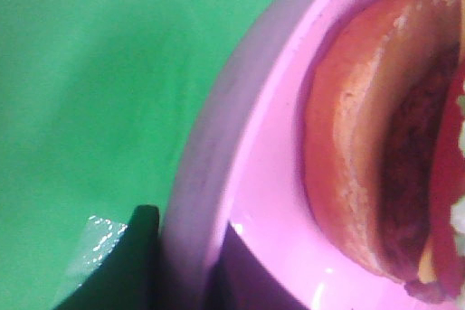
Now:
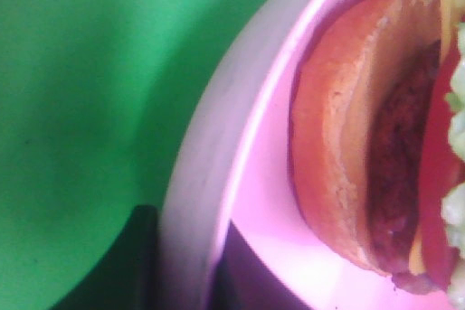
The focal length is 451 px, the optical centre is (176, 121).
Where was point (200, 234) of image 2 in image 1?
moved
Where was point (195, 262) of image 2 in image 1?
moved
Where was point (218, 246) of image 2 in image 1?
moved
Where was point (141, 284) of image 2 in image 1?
on the gripper
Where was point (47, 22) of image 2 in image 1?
[19, 39]
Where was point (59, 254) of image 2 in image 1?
out of view
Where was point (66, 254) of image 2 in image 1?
out of view
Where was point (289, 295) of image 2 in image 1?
on the gripper
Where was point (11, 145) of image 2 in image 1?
out of view
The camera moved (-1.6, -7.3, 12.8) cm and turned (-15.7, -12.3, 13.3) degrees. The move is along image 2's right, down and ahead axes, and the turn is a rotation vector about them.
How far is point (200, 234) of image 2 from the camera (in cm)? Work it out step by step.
Same point in image 1: it moved, so can't triangulate
Depth ~ 9.2 cm
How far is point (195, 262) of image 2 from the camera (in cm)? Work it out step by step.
Same point in image 1: it moved, so can't triangulate
Depth ~ 9.2 cm
